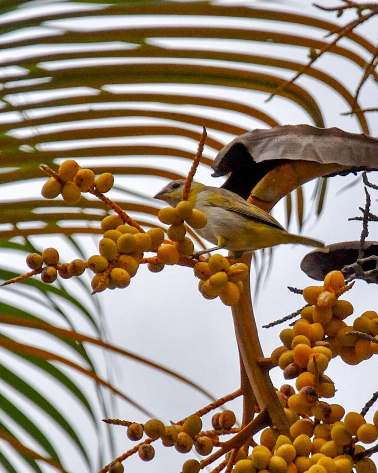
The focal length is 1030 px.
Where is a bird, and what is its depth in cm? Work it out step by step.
Pixel: (232, 220)
Edge pixels: (161, 189), (323, 246)
Size in pixels = √((323 - 161)² + (246 - 189)²) = 172 px
True size ≈ 14.0 cm
Depth = focal length · true size / size in pixels = 1030 · 14.0 / 172 = 83.8 cm
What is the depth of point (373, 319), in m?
0.67
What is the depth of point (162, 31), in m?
0.80
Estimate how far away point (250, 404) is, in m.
0.69
